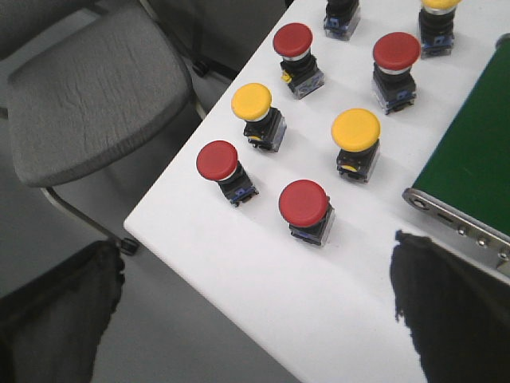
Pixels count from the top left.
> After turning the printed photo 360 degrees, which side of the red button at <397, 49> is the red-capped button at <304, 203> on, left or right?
left
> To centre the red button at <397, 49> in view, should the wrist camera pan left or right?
right
